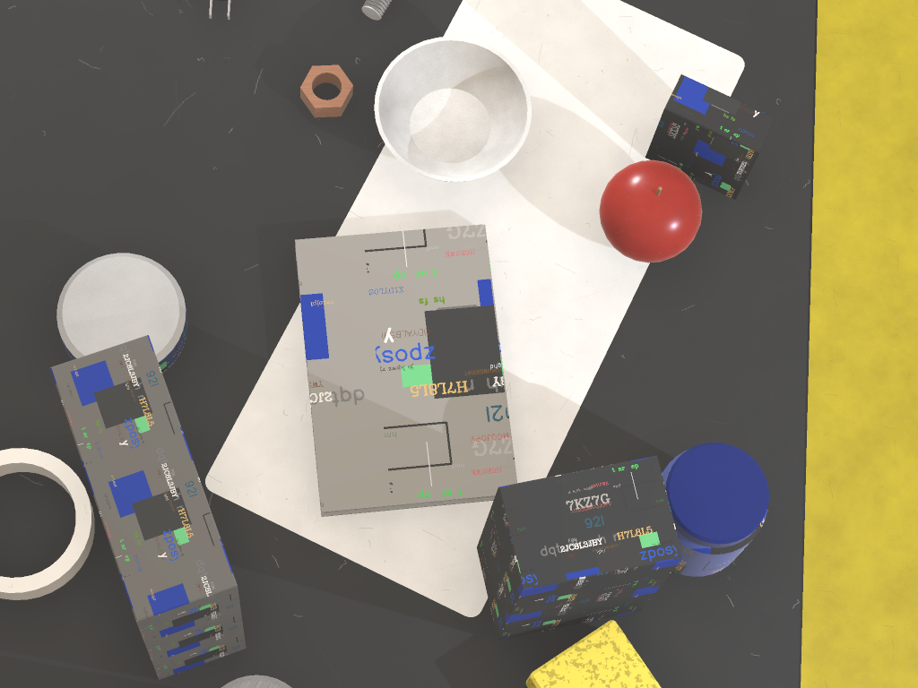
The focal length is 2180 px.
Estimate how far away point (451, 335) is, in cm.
147.5
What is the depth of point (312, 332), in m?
1.469
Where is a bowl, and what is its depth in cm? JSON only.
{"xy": [453, 108], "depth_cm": 153.6}
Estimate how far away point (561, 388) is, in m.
1.483
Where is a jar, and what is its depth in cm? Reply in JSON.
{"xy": [714, 505], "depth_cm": 136.7}
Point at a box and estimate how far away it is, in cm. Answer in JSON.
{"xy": [152, 505], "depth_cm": 122.9}
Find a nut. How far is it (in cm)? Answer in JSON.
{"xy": [328, 77], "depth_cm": 153.2}
